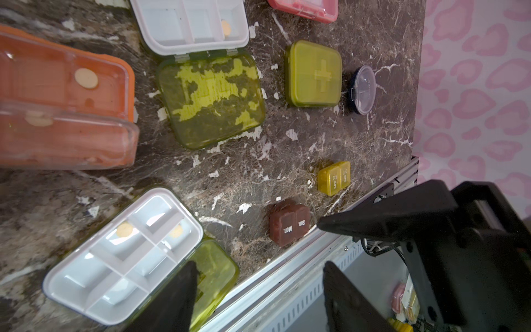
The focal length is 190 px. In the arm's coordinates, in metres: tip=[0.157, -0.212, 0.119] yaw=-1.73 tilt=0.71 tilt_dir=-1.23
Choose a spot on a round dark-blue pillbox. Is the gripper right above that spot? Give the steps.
Round dark-blue pillbox: at (363, 89)
Going straight down, the gripper lands at: (190, 206)
Error right in the image ~ 0.283 m
Error up in the image ~ 0.135 m
Image right, in the arm's axes = (cos(yaw), sin(yaw)) = (cos(-1.73), sin(-1.73)) = (-0.159, -0.987)
Image up, in the arm's axes = (-sin(yaw), cos(yaw)) = (0.987, -0.159)
Move = error right * image right + error up * image up = 0.283 * (-0.159, -0.987) + 0.135 * (0.987, -0.159) = (0.088, -0.301) m
Goal = tip + move = (0.157, -0.212) + (0.088, -0.301) = (0.245, -0.513) m
Length of the move = sqrt(0.088**2 + (-0.301)**2) = 0.314 m
Lined up (within 0.02 m)? 0.314 >= 0.02, so no
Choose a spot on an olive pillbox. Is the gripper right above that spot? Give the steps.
Olive pillbox: at (314, 75)
Going straight down, the gripper lands at: (190, 206)
Error right in the image ~ 0.151 m
Error up in the image ~ 0.134 m
Image right, in the arm's axes = (cos(yaw), sin(yaw)) = (cos(-1.73), sin(-1.73)) = (-0.159, -0.987)
Image up, in the arm's axes = (-sin(yaw), cos(yaw)) = (0.987, -0.159)
Move = error right * image right + error up * image up = 0.151 * (-0.159, -0.987) + 0.134 * (0.987, -0.159) = (0.108, -0.170) m
Goal = tip + move = (0.157, -0.212) + (0.108, -0.170) = (0.265, -0.382) m
Length of the move = sqrt(0.108**2 + (-0.170)**2) = 0.201 m
Lined up (within 0.02 m)? 0.201 >= 0.02, so no
